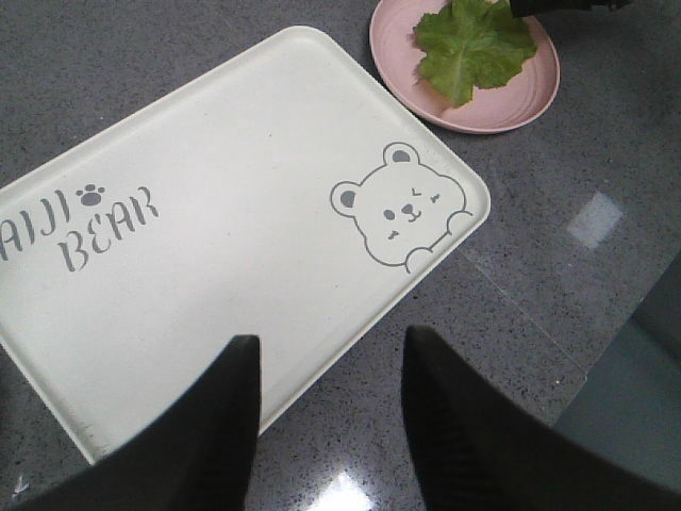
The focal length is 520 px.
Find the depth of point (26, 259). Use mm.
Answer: Somewhere near 395mm.
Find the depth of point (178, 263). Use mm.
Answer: Somewhere near 412mm.
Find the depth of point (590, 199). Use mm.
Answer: Somewhere near 507mm.
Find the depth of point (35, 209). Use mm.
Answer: Somewhere near 411mm.
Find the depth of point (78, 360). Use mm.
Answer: Somewhere near 370mm.
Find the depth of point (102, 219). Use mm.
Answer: Somewhere near 417mm.
